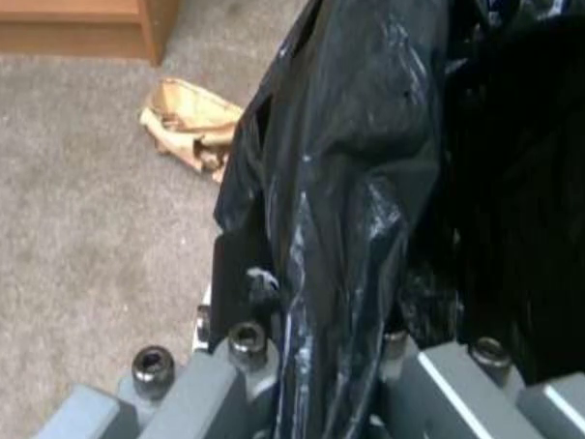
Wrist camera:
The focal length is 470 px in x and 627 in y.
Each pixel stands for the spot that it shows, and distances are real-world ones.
| d(the point at (x=182, y=217), the point at (x=105, y=214)) | 9.5 cm |
| farther of the point at (x=181, y=136) and the point at (x=72, y=86) | the point at (x=72, y=86) |
| nearer of the point at (x=66, y=145) and the point at (x=128, y=280) | the point at (x=128, y=280) |
| the point at (x=105, y=214) depth | 54.2 cm |
| the point at (x=182, y=217) depth (from camera) | 54.1 cm |
| the point at (x=144, y=278) distance to camera | 50.3 cm |
